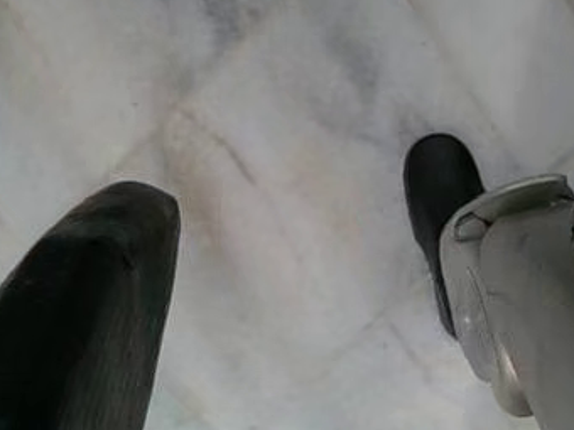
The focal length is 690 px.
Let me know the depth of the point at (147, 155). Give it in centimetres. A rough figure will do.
66 cm
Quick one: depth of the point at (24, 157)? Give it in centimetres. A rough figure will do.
67 cm
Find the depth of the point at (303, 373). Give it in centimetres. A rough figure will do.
66 cm
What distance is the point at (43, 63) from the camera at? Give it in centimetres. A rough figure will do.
66 cm
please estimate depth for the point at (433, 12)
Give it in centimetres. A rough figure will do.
61 cm
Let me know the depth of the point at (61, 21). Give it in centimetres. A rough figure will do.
65 cm
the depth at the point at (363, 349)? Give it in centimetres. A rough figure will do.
65 cm
